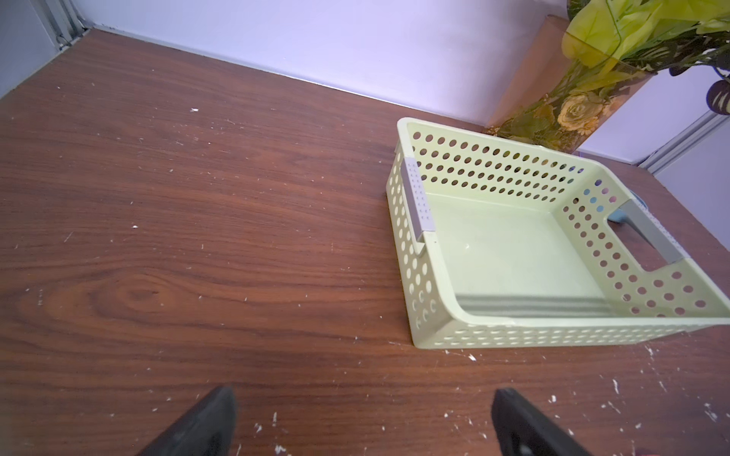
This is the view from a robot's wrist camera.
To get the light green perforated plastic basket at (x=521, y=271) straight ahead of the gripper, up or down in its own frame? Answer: down
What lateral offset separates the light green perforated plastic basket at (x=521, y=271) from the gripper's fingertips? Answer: right: 18.7cm
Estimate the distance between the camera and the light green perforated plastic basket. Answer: 30.7cm
